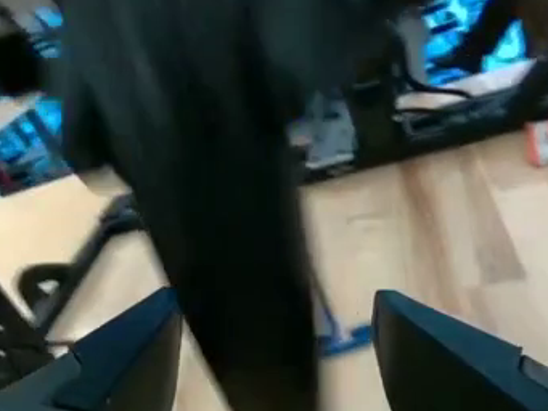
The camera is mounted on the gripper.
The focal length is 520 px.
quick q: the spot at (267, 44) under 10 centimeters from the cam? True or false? true
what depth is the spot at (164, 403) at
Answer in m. 0.089 meters
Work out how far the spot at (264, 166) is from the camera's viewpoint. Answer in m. 0.076 meters
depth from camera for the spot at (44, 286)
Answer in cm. 58.3 centimeters
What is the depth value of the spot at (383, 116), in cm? 56.4 centimeters
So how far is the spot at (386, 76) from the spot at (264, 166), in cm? 49.7 centimeters
